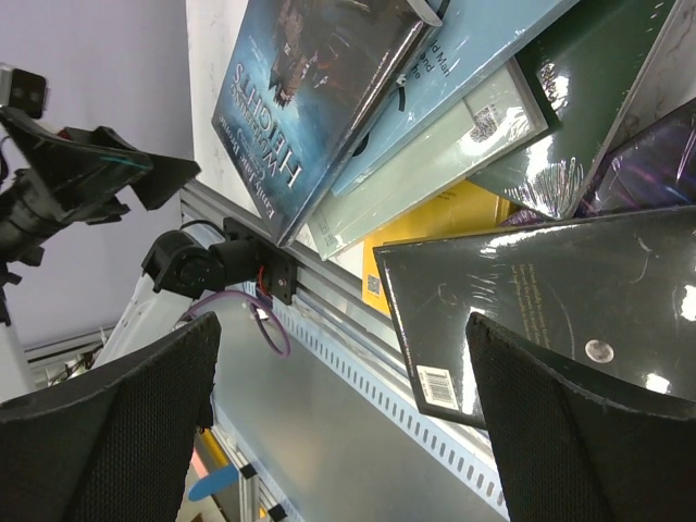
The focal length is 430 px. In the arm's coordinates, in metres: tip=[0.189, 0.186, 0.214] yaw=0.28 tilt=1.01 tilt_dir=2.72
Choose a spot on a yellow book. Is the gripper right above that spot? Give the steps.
Yellow book: at (464, 209)
Spot straight below the gripper: (542, 251)
Error right in the picture ≈ -0.083 m
Error up in the picture ≈ 0.009 m
Picture right, in the arm's axes = (cos(yaw), sin(yaw)) = (cos(0.28), sin(0.28)) = (0.961, 0.276)
Picture up, in the arm's axes = (-sin(yaw), cos(yaw)) = (-0.276, 0.961)
Move = error right × picture right + error up × picture up = -0.083 × (0.961, 0.276) + 0.009 × (-0.276, 0.961) = (-0.082, -0.014) m
New position = tip + move = (0.189, 0.186) + (-0.082, -0.014) = (0.107, 0.172) m
Distance to move = √((-0.082)² + (-0.014)²) = 0.083 m
Lined up (within 0.02 m)? 0.083 ≥ 0.02, so no
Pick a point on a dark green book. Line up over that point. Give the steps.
Dark green book: at (588, 60)
Spot straight below the gripper: (542, 251)
Error right in the picture ≈ 0.005 m
Error up in the picture ≈ 0.100 m
Picture right, in the arm's axes = (cos(yaw), sin(yaw)) = (cos(0.28), sin(0.28)) = (0.961, 0.276)
Picture up, in the arm's axes = (-sin(yaw), cos(yaw)) = (-0.276, 0.961)
Move = error right × picture right + error up × picture up = 0.005 × (0.961, 0.276) + 0.100 × (-0.276, 0.961) = (-0.023, 0.097) m
New position = tip + move = (0.189, 0.186) + (-0.023, 0.097) = (0.166, 0.283) m
Distance to move = √((-0.023)² + 0.097²) = 0.100 m
Lined up already (within 0.02 m)? 0.100 ≥ 0.02, so no
